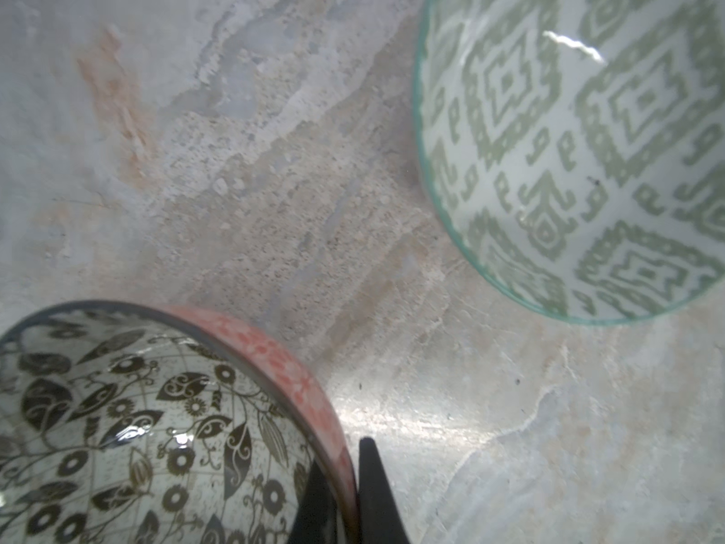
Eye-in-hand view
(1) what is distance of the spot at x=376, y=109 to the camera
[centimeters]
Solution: approx. 13.3 centimeters
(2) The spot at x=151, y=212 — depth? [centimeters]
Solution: approx. 12.4 centimeters
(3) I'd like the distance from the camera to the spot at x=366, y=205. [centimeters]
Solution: approx. 13.6 centimeters
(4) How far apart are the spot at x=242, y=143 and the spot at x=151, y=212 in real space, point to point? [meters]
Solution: approx. 0.046 meters
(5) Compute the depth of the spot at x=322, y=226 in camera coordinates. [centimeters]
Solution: approx. 13.4 centimeters
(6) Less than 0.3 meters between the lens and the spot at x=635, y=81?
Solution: yes
